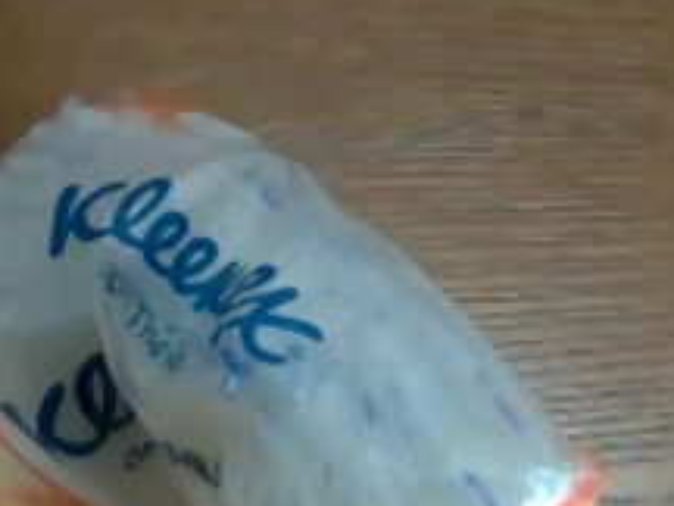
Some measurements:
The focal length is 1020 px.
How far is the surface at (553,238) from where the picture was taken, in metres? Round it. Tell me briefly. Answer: The surface at (553,238) lies at roughly 0.17 m from the camera.
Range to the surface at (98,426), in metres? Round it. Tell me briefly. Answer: The surface at (98,426) appears at a camera distance of 0.09 m.
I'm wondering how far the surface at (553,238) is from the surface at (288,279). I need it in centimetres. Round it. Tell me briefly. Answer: The surface at (553,238) lies at a distance from the surface at (288,279) of about 10 cm.
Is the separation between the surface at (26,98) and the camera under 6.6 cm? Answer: no
